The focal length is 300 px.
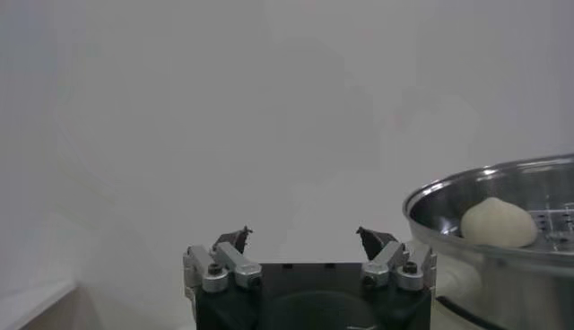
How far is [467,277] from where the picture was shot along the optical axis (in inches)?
8.96

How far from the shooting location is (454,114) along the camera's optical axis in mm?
617

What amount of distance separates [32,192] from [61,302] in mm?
251

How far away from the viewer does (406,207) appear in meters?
0.349

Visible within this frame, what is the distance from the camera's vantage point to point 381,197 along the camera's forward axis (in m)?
0.639

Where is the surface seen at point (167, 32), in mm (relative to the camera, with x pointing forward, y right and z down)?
(572, -237, -260)

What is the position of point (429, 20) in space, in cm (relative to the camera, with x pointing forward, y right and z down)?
(58.4, 28.1, -29.1)

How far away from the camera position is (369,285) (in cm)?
15.1

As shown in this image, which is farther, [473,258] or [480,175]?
[480,175]

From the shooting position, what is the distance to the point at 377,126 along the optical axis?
2.021 feet

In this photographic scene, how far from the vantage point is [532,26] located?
592mm

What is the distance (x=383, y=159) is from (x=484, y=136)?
0.732 ft

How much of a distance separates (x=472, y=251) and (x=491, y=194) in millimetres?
214

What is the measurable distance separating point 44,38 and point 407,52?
714mm

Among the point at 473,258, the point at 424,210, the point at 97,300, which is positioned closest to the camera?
the point at 473,258

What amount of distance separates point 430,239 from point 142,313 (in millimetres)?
656

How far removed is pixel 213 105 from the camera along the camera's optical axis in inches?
23.49

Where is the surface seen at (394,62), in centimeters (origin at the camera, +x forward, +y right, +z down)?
(59.7, 21.5, -21.1)

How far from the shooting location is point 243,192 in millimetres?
626

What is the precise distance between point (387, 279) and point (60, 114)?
27.14 inches

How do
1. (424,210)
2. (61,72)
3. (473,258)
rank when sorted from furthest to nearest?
(61,72), (424,210), (473,258)

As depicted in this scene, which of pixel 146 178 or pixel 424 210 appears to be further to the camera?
pixel 146 178

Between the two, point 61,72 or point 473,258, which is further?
point 61,72
